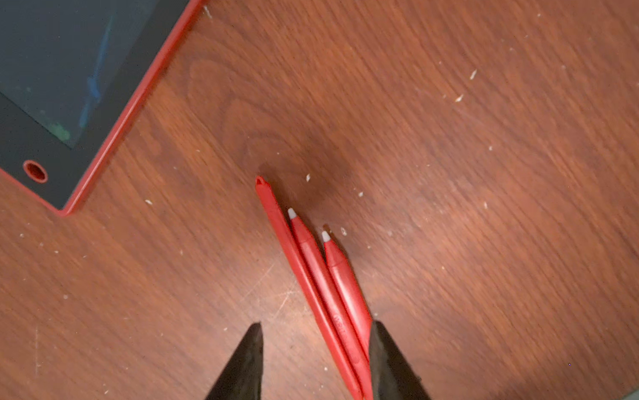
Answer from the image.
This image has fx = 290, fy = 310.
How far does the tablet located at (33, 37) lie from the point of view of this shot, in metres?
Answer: Maybe 0.111 m.
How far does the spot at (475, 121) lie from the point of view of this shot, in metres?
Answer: Maybe 0.117 m.
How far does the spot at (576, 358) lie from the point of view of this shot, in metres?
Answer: Maybe 0.143 m.
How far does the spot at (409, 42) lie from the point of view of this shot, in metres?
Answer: Maybe 0.110 m.
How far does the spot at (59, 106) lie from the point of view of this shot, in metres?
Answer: Maybe 0.117 m.
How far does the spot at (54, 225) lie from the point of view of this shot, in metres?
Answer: Maybe 0.130 m.
